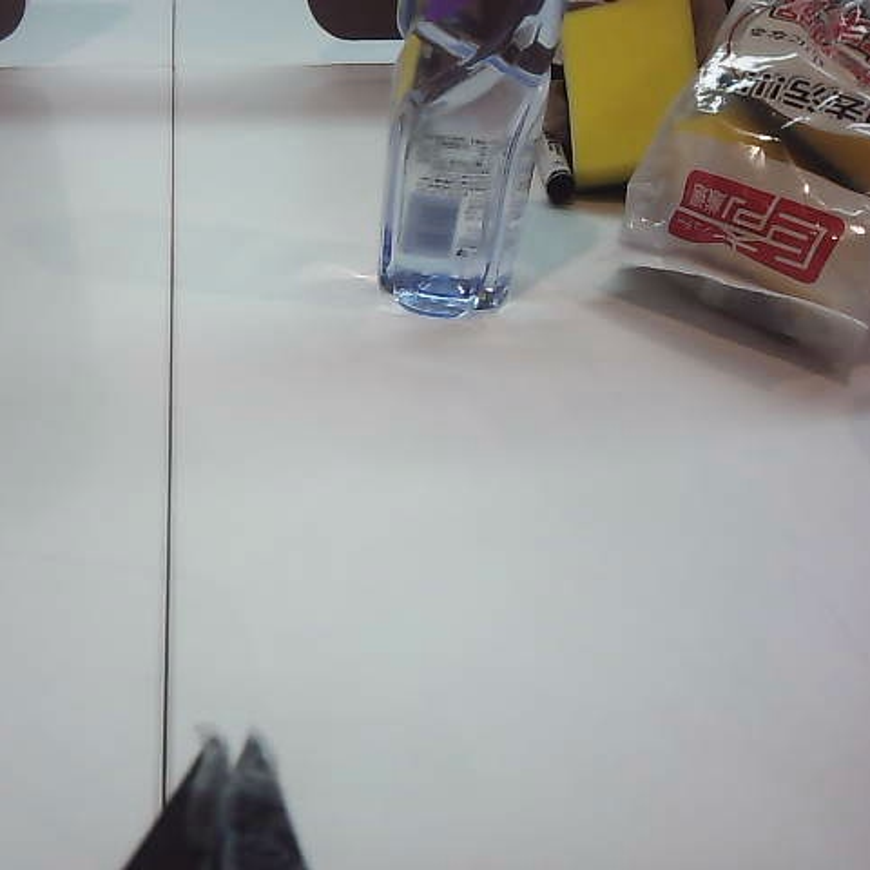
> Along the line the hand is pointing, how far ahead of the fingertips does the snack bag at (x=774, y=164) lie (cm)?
26.7cm
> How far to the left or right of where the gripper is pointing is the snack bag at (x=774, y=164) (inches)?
7.1in to the right
